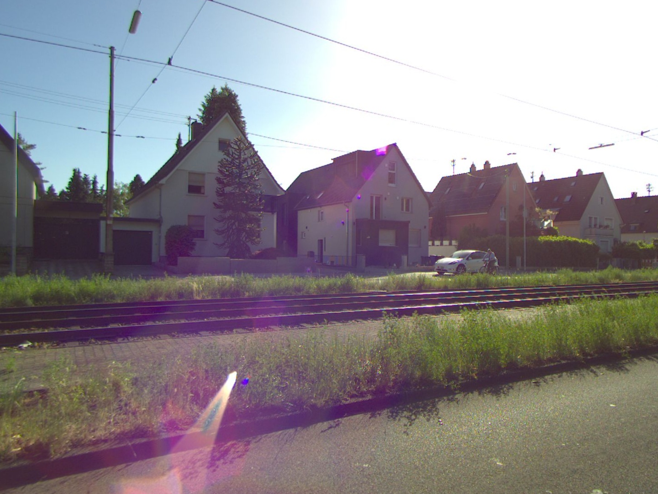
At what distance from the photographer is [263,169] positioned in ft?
104

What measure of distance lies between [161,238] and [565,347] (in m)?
26.4

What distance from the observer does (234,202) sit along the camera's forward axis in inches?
1067

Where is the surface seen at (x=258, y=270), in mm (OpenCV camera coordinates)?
(-4054, 1290, 25670)

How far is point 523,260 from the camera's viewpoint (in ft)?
127

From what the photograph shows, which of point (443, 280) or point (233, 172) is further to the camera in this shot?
point (233, 172)

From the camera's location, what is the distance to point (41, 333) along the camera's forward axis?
8044 mm

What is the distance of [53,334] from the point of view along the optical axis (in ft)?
26.4

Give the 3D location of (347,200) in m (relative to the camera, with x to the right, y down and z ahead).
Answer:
(1.47, -3.60, 36.01)

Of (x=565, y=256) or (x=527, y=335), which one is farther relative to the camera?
(x=565, y=256)

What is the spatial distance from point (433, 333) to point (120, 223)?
26397mm

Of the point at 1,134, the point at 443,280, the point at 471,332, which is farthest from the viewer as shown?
the point at 1,134

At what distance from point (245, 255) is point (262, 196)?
19.3ft

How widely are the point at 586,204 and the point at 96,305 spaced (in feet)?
186

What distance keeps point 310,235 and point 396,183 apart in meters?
9.06

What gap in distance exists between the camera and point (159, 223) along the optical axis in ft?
93.3

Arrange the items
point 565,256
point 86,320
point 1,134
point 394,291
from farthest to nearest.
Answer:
point 565,256 → point 1,134 → point 394,291 → point 86,320

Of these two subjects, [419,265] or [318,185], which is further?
[318,185]

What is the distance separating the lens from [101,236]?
26.9 m

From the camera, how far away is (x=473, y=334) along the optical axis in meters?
6.04

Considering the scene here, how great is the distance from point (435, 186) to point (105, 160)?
4036cm

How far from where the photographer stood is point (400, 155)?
3854 cm

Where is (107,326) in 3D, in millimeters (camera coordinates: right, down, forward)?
(-4436, 1520, 8960)
